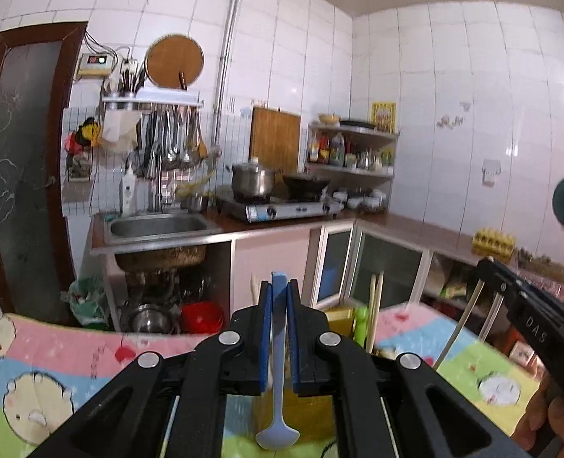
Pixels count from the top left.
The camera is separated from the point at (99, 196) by 116.3cm.
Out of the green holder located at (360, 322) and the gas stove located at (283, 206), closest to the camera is the green holder.
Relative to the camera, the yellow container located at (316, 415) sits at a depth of 23.4cm.
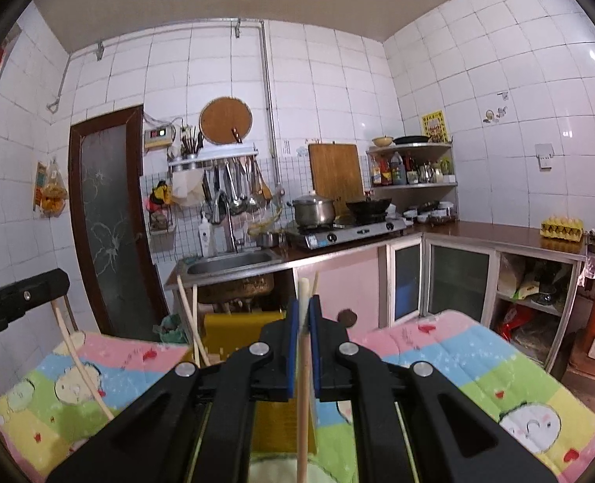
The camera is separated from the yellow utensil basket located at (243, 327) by 26.9cm.
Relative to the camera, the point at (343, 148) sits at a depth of 178.6cm.
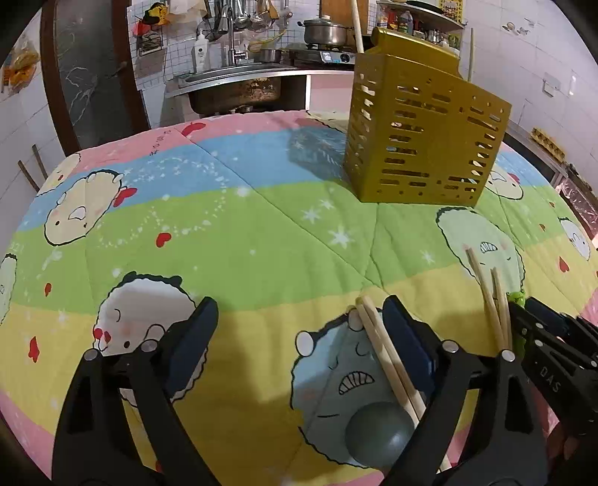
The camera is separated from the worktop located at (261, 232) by 17.2cm.
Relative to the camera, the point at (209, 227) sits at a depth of 17.4cm.
